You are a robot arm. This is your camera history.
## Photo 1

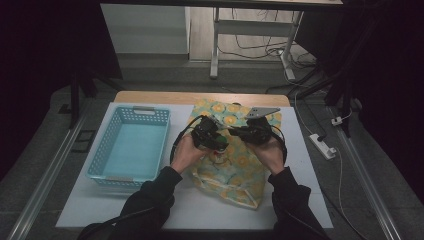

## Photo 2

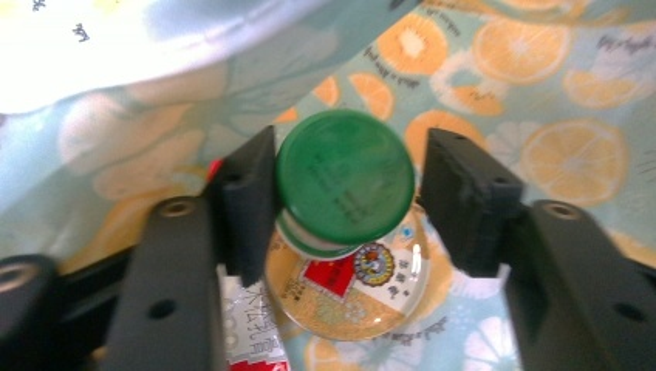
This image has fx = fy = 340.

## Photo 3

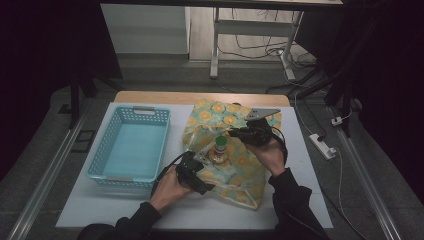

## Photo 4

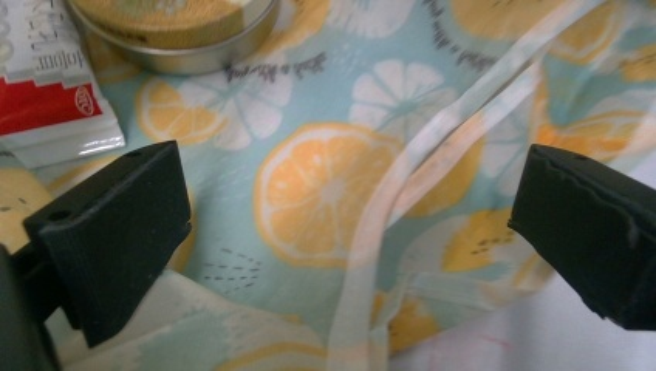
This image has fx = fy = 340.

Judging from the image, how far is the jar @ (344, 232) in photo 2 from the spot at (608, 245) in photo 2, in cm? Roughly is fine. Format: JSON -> {"result_cm": 5}
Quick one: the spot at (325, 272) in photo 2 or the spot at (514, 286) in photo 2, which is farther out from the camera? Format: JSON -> {"result": "spot at (325, 272) in photo 2"}
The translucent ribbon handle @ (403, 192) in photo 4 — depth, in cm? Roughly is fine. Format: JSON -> {"result_cm": 11}
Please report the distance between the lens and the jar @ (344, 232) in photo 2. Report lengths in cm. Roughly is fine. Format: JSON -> {"result_cm": 8}
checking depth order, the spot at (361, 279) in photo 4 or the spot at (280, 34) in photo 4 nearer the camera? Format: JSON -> {"result": "spot at (361, 279) in photo 4"}
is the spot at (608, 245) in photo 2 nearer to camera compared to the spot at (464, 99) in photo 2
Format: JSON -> {"result": true}
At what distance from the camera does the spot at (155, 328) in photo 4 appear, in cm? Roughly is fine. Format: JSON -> {"result_cm": 8}
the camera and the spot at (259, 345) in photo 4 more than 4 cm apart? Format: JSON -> {"result": true}
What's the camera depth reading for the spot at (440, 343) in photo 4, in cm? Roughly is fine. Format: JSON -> {"result_cm": 10}
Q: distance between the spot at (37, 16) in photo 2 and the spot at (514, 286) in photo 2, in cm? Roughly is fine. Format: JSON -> {"result_cm": 25}
